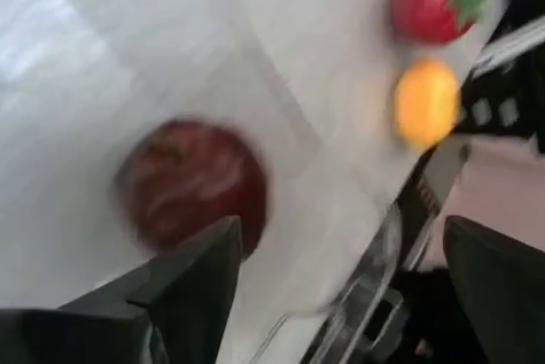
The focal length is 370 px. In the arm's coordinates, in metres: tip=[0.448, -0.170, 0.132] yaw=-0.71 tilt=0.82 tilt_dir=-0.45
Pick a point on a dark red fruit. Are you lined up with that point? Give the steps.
Dark red fruit: at (193, 184)
Spot straight below the gripper: (223, 200)
Offset right in the picture ≈ -0.009 m
Offset up in the picture ≈ 0.008 m
Picture right, in the arm's axes = (cos(yaw), sin(yaw)) = (cos(-0.71), sin(-0.71)) = (0.758, -0.652)
Picture up, in the arm's axes = (-sin(yaw), cos(yaw)) = (0.652, 0.758)
Move = offset right · picture right + offset up · picture up = -0.009 · (0.758, -0.652) + 0.008 · (0.652, 0.758) = (-0.002, 0.012) m
Target = tip + move = (0.448, -0.170) + (-0.002, 0.012) = (0.446, -0.158) m
Distance to move = √((-0.002)² + 0.012²) = 0.012 m
Lined up (within 0.02 m)? 0.012 < 0.02, so yes
